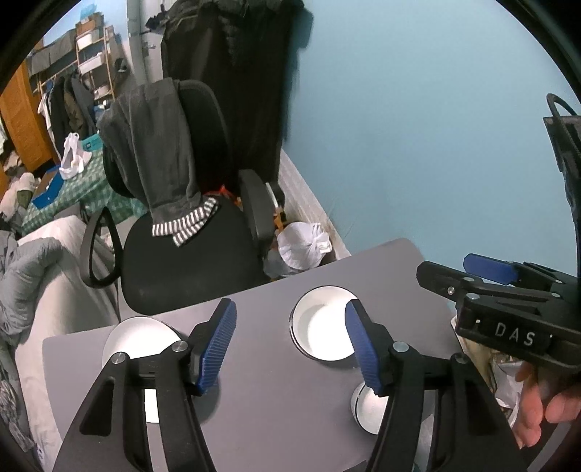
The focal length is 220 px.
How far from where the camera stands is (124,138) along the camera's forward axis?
476mm

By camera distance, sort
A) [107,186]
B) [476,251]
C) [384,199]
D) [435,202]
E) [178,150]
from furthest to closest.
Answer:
1. [107,186]
2. [178,150]
3. [384,199]
4. [435,202]
5. [476,251]

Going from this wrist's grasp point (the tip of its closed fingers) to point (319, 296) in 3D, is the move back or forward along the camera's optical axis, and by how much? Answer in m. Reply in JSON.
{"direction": "forward", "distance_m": 0.201}

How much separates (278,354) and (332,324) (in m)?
0.100

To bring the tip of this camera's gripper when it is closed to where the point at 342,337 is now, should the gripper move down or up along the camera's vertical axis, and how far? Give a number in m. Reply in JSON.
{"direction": "down", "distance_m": 0.115}

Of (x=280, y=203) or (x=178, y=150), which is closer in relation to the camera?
(x=178, y=150)

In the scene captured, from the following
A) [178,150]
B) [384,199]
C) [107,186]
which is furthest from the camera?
[107,186]

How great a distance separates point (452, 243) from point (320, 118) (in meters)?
0.553

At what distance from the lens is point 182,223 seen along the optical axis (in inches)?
26.47

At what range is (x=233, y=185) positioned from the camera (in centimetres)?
109.3

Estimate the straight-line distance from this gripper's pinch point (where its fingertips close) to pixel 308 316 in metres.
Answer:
0.221

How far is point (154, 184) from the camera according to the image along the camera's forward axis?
623mm

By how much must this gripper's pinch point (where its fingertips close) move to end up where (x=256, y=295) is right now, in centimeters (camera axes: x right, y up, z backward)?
(-5.7, -5.3, -24.4)

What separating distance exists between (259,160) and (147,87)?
2.250 ft

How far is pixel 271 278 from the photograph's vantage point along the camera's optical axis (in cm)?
88.5

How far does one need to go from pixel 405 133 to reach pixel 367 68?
0.628 feet

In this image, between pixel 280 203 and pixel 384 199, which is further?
pixel 280 203

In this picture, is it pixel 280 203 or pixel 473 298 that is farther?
pixel 280 203

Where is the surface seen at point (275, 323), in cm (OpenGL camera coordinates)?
(-2.4, -13.0, -35.2)

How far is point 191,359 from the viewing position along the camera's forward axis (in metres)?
0.074

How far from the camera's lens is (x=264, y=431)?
0.827 ft

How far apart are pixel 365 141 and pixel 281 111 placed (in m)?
0.550

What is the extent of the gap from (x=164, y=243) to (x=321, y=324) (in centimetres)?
57.0

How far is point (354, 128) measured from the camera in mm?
526

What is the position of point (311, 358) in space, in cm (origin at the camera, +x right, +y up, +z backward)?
(3.3, -17.6, -31.3)

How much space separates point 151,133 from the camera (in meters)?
0.514

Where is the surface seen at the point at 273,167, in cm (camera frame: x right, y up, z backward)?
(-8.6, 41.1, -113.9)
